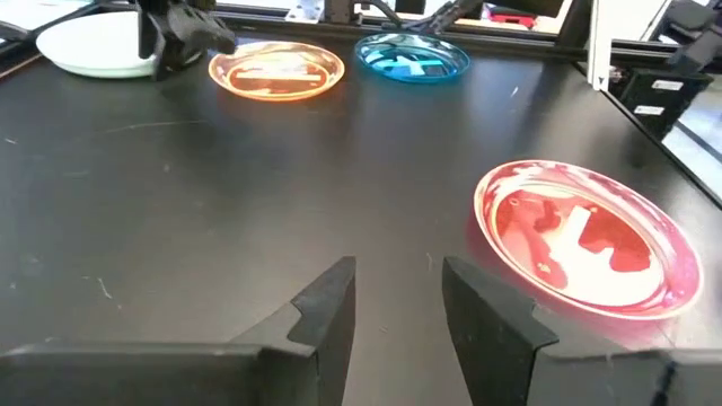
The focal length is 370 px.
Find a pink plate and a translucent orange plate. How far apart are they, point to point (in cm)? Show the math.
Pink plate: pixel (578, 232), depth ~ 28.2 cm
Translucent orange plate: pixel (276, 71), depth ~ 44.4 cm
Difference across the image ~ 33.0 cm
Depth difference = 44.4 - 28.2 = 16.2 cm
Straight-line distance = sqrt(difference across the image**2 + depth difference**2) = sqrt(33.0**2 + 16.2**2) = 36.8 cm
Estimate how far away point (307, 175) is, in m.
0.308
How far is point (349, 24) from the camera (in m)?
0.554
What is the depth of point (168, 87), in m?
0.401
